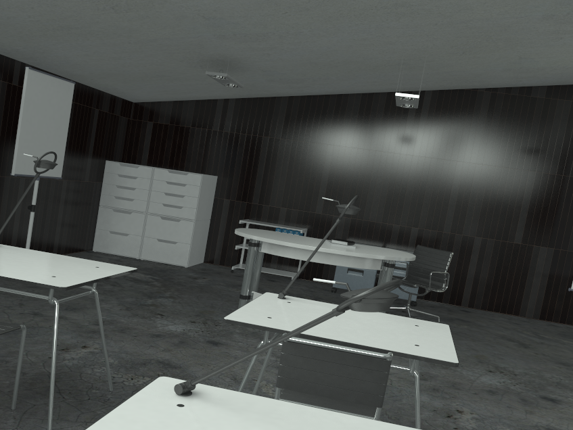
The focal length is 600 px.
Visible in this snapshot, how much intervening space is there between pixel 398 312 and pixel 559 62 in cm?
301

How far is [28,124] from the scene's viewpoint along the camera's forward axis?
5.42 metres

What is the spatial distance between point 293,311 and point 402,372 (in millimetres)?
1894

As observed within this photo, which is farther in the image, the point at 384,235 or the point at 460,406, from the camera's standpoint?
the point at 384,235

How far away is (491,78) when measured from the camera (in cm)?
667

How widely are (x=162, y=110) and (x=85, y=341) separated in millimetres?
4706

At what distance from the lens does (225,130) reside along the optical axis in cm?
789

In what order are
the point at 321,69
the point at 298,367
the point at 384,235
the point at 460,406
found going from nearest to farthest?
1. the point at 298,367
2. the point at 460,406
3. the point at 321,69
4. the point at 384,235

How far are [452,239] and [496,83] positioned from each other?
191 centimetres

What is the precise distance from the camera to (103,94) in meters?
7.34

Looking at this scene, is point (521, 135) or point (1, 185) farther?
point (521, 135)

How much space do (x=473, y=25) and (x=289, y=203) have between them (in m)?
3.63

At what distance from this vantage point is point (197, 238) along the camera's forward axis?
24.8 feet

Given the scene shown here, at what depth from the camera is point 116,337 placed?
4.09 metres

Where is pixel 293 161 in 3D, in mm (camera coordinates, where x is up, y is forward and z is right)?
(681, 7719, 96)

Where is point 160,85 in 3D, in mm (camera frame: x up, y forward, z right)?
(1498, 6992, -1456)

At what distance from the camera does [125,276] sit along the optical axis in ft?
20.7

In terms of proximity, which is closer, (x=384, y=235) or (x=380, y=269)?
(x=380, y=269)

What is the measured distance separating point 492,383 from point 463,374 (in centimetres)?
21

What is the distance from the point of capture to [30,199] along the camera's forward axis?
20.5 ft

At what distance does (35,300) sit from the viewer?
4783 mm

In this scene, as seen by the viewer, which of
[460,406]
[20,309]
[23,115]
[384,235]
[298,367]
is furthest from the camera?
[384,235]

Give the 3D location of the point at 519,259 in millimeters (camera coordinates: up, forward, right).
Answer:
(-544, 7213, 2814)
